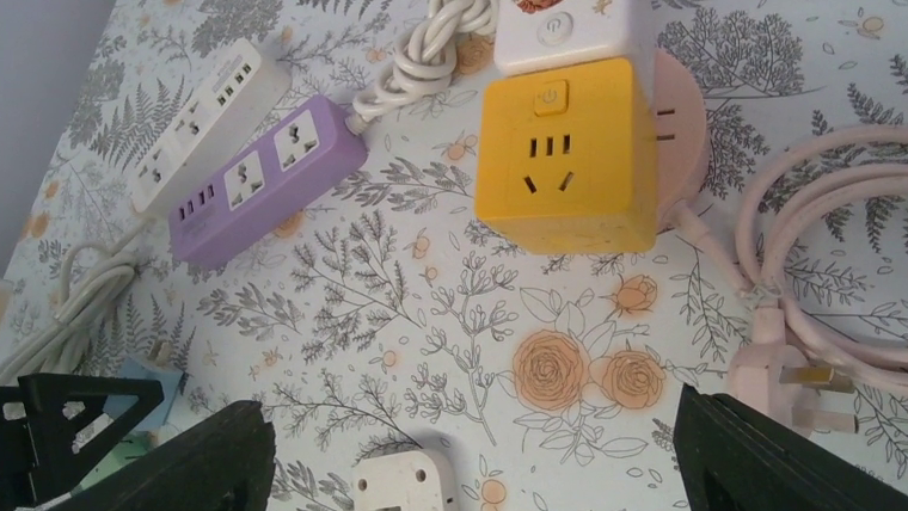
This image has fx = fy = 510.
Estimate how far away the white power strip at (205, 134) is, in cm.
40.2
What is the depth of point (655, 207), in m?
0.218
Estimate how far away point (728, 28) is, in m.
0.261
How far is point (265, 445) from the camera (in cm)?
9.5
